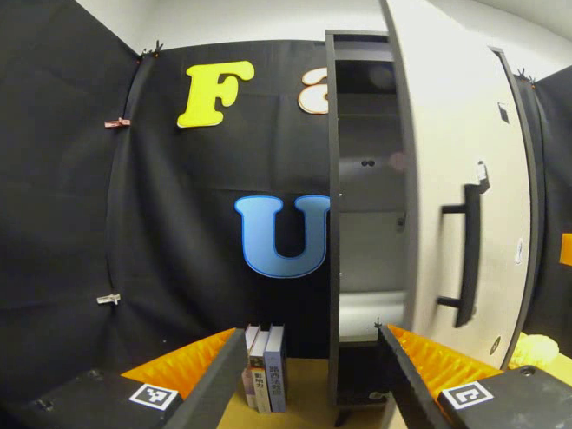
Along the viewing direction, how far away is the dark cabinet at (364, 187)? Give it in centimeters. 70.2 centimeters.
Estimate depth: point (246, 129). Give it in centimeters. 91.2 centimeters.
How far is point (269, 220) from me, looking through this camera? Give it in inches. 35.1 inches.
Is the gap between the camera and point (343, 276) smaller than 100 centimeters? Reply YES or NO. YES.
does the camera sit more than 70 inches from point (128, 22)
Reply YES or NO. NO.
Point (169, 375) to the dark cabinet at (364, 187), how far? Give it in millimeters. 681 millimeters.
